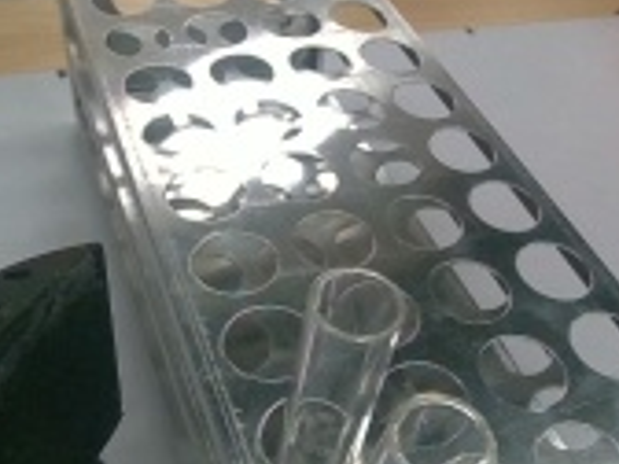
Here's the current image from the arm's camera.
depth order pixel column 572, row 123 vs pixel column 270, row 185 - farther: pixel column 572, row 123
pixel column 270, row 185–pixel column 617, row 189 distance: 0.19 meters
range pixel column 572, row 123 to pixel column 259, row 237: 0.23 meters
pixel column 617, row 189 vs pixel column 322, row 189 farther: pixel column 617, row 189
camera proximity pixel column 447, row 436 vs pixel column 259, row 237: pixel column 447, row 436
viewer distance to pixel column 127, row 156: 0.20 meters
